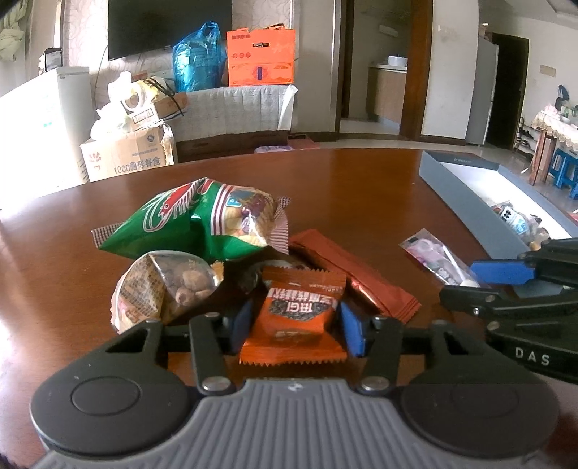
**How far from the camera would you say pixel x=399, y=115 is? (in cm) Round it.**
~277 cm.

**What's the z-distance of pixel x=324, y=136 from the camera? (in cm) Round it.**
~216 cm.

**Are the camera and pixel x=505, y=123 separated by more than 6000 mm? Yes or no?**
No.

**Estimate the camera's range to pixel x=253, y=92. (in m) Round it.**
~1.45 m.

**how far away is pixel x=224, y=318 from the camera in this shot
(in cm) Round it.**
~11 cm.

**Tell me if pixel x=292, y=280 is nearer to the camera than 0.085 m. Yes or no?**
No.

